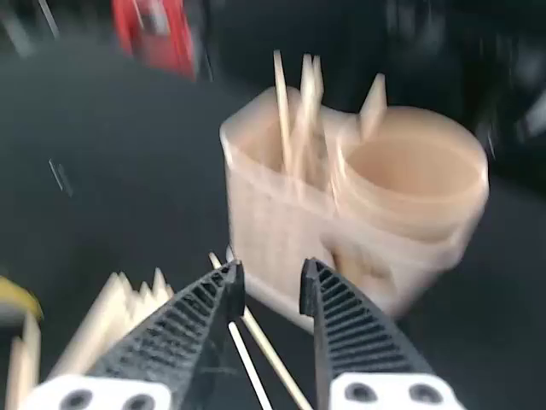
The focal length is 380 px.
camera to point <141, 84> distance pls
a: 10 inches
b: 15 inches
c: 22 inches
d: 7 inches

c

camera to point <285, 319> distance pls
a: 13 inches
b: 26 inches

a

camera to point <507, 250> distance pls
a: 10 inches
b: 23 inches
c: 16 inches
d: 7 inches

c

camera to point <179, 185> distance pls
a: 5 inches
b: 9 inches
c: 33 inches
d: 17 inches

d

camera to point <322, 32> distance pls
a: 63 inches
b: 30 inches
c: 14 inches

b

